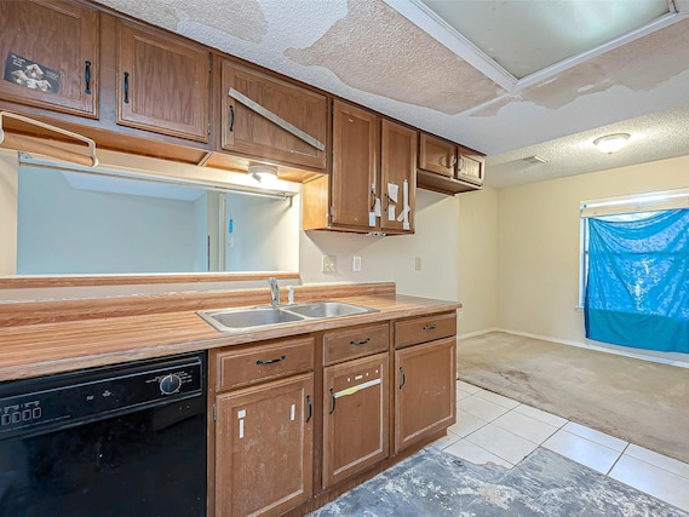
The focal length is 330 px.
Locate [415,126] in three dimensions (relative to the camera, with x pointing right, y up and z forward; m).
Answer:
(0.51, 0.94, 2.33)

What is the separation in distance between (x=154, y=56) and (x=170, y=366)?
4.12 ft

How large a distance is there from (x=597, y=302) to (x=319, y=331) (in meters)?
4.38

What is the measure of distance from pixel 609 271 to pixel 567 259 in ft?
1.72

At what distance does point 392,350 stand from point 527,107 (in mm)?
1703

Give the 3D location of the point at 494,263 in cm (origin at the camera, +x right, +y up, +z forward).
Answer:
(251, -8, 543)

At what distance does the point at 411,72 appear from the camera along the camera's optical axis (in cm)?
168

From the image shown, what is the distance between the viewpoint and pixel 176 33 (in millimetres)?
1419

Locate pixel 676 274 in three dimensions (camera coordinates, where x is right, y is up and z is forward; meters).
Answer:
(3.75, -0.18, 3.65)

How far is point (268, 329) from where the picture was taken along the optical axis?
54.1 inches

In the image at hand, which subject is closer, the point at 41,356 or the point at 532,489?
the point at 41,356

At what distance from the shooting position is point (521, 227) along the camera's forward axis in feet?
16.7

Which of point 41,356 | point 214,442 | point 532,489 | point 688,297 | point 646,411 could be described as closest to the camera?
point 41,356

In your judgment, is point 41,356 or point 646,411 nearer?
point 41,356

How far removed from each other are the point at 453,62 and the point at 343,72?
548 mm

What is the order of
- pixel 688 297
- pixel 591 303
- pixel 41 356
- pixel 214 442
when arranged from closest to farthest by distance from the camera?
pixel 41 356, pixel 214 442, pixel 688 297, pixel 591 303

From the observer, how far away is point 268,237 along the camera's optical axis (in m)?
2.47

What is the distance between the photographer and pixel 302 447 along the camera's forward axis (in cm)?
150

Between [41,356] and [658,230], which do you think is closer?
[41,356]

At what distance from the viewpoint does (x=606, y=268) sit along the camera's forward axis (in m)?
4.18

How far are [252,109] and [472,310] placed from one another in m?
4.50

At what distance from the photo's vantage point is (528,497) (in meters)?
1.68

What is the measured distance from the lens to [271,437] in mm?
1417
